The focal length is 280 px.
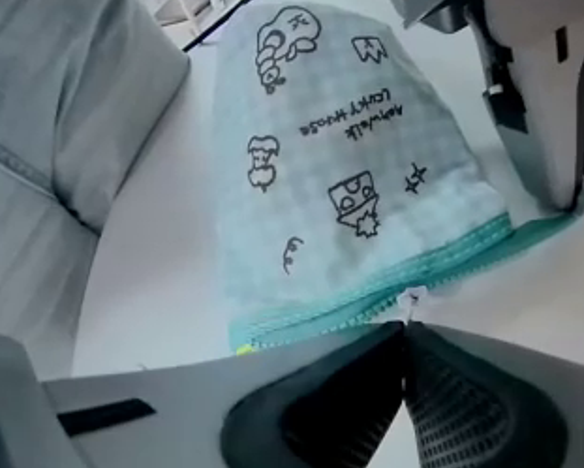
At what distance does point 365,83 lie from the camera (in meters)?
0.114

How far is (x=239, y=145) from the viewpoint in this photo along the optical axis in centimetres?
13.4

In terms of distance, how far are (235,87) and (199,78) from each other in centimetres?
13.8

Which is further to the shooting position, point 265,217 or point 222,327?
point 222,327

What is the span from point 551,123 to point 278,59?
12.1 centimetres

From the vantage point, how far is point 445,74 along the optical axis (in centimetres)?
16.2

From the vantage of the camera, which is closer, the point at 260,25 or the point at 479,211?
the point at 479,211

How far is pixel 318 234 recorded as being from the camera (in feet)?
0.396

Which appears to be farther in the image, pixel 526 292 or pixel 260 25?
pixel 260 25

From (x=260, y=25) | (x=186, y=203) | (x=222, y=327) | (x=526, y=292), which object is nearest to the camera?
(x=526, y=292)

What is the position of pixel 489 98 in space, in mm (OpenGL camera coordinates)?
(75, 54, -84)

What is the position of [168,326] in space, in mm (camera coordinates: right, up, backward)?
(-74, -53, -174)

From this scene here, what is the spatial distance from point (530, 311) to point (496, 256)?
37 mm

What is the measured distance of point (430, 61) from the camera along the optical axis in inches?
6.71

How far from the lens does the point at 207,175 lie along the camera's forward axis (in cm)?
19.7

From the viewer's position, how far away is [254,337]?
12.6 cm

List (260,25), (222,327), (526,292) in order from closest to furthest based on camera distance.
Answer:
(526,292) → (260,25) → (222,327)

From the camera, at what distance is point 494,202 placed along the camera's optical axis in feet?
0.339

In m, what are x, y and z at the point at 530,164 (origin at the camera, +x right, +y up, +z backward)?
(0.099, 0.027, -0.088)

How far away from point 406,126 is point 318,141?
0.042 meters

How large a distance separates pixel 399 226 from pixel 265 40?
111 millimetres

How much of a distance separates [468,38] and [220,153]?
0.214 metres

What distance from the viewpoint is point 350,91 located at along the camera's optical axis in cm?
11.5
